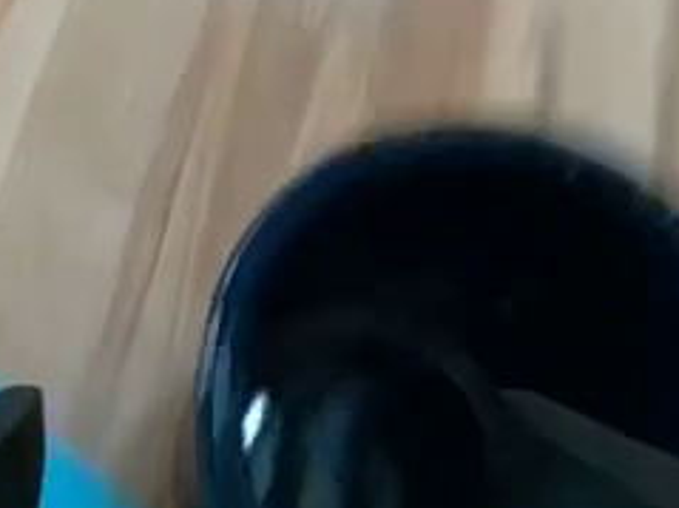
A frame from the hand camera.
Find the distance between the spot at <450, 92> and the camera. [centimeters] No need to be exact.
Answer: Looks like 27cm.
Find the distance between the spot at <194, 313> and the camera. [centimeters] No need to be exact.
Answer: Looks like 23cm.
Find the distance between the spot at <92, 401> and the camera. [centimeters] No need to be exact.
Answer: Looks like 21cm.
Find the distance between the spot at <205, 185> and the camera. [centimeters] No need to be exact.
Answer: Looks like 24cm.
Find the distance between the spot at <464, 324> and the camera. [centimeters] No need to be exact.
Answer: Looks like 19cm.
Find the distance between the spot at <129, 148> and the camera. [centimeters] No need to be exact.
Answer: Looks like 24cm.
